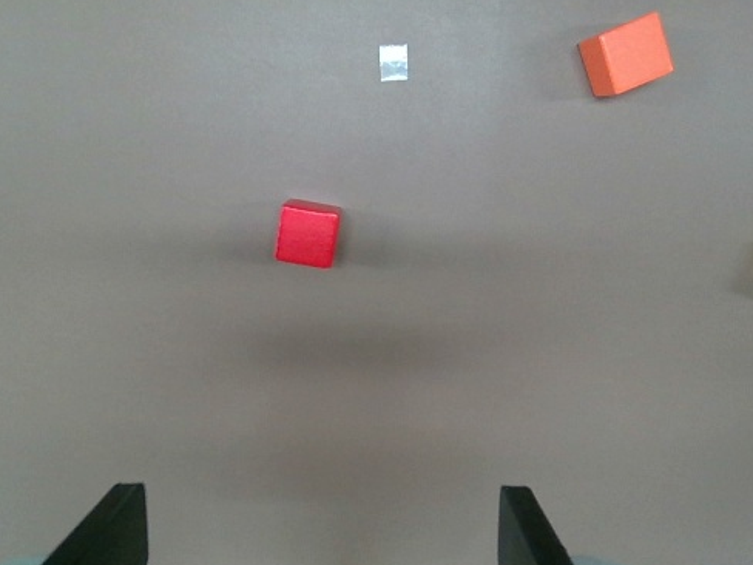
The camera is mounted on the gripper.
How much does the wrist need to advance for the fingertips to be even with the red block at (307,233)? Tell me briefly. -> About 356 mm.
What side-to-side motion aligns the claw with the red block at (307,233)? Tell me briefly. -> Should be 37 mm to the left.
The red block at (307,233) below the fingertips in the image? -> No.
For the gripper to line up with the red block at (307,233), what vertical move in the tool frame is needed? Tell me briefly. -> The red block at (307,233) is 65 mm up.
